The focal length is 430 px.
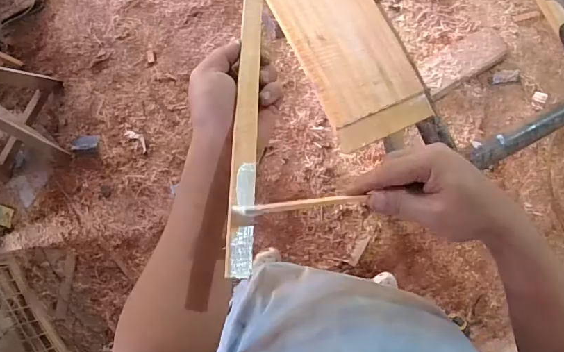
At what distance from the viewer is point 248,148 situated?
15.08 inches

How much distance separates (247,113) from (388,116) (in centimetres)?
28.6

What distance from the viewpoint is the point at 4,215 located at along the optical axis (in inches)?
54.53

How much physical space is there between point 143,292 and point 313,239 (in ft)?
3.508

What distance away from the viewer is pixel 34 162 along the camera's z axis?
1386 millimetres

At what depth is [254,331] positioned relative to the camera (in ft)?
1.636

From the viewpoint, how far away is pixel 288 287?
1.795 ft

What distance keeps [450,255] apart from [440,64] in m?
0.677

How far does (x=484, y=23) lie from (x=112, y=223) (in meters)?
1.582

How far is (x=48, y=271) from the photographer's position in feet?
4.344

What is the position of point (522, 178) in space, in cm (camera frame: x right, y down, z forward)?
(90.0, 0.2, 141.6)

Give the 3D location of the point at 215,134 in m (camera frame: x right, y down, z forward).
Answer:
(-0.061, -0.038, 0.390)

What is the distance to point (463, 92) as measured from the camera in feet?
4.669

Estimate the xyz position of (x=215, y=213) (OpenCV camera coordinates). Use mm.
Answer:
(-62, 34, 389)

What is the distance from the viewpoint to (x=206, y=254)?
15.04 inches

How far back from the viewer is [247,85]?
0.408 meters
